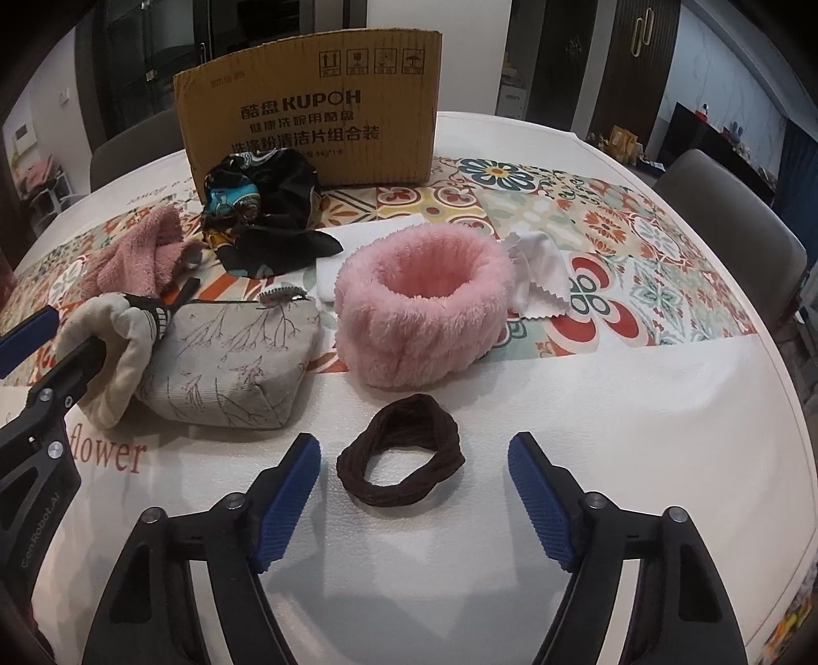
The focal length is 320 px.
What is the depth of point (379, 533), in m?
0.11
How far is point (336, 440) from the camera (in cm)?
13.1
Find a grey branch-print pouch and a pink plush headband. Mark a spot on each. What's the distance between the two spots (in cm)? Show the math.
Grey branch-print pouch: at (235, 358), depth: about 12.9 cm
Pink plush headband: at (425, 312), depth: about 10.9 cm
Offset in the image plane: about 8.7 cm
Depth offset = 12.9 - 10.9 = 2.0 cm
Total distance = sqrt(offset in the image plane^2 + depth offset^2) = sqrt(8.7^2 + 2.0^2) = 8.9 cm
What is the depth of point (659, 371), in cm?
16.2
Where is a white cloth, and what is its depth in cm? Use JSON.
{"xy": [542, 276], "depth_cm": 17.4}
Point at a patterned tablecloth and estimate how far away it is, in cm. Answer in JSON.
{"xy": [639, 241], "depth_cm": 25.7}
